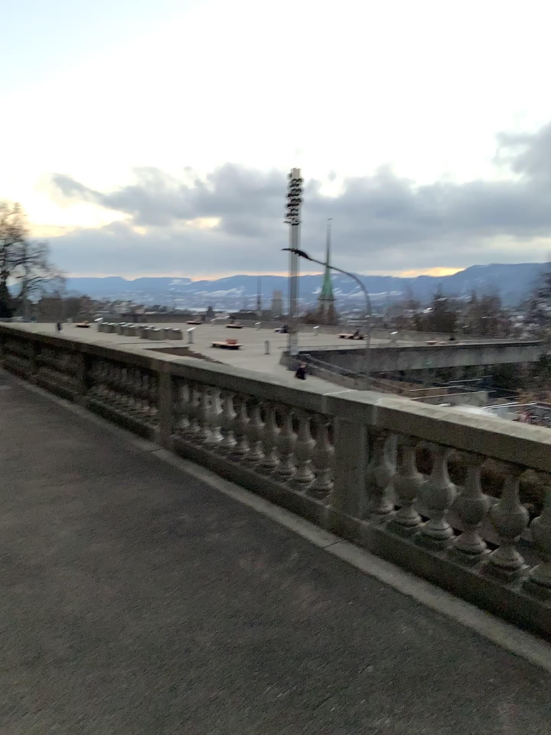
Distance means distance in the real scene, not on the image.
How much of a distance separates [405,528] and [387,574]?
0.32m

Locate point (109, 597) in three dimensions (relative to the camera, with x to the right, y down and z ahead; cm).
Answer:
(-95, 137, 353)

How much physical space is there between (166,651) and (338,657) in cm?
85

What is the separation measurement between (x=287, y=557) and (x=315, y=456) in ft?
2.95

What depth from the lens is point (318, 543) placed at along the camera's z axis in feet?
14.7

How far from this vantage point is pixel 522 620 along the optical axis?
333 centimetres

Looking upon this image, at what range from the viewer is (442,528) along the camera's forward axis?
378cm

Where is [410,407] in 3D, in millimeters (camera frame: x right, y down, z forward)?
(889, 315, 3996)

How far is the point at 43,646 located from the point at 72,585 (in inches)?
26.0

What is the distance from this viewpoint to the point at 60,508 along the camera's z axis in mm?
4887

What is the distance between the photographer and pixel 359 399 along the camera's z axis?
14.1ft

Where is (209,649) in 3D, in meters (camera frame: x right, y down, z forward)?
(-0.32, 1.45, 3.06)

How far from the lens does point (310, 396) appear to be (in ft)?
15.6

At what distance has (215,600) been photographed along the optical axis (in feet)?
11.7

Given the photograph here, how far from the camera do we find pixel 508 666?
3.03 metres

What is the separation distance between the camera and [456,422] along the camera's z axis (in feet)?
11.9
